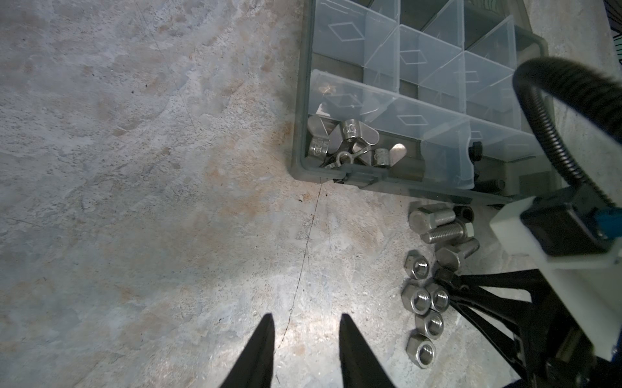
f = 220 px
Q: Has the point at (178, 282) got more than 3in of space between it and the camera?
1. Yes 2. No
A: 1.
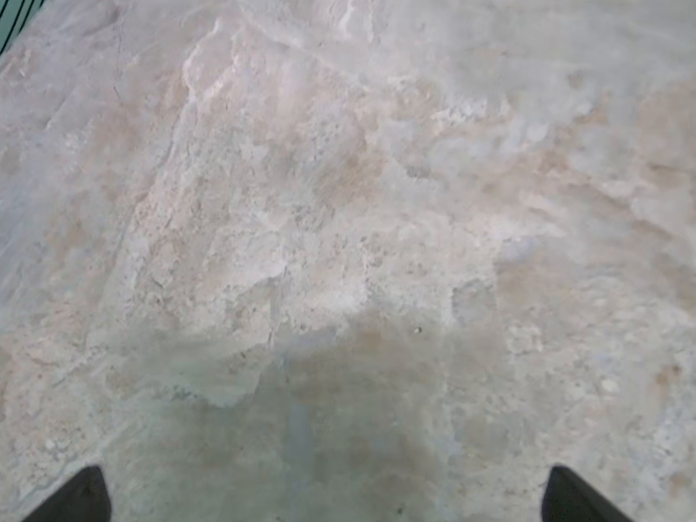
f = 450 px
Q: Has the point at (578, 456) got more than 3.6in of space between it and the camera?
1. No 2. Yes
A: 2.
